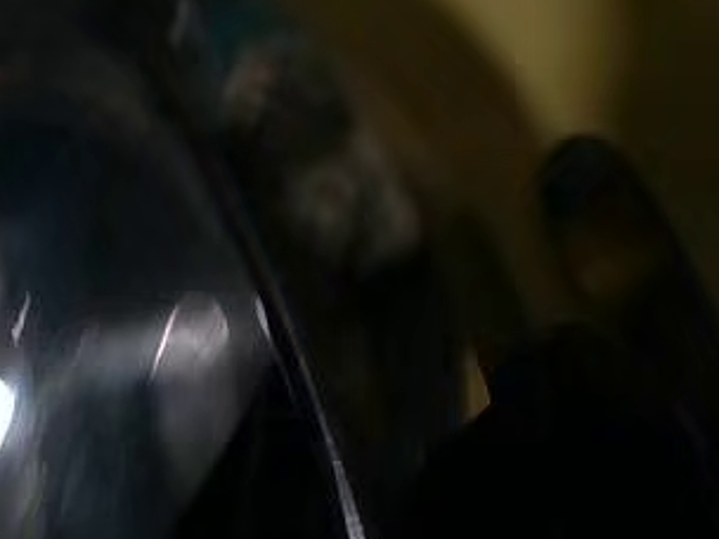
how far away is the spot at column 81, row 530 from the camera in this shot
169mm
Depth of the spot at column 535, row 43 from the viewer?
135mm
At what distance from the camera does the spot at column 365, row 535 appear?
73mm
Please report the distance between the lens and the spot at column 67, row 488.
169mm
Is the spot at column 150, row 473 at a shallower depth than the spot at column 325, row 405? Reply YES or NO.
NO
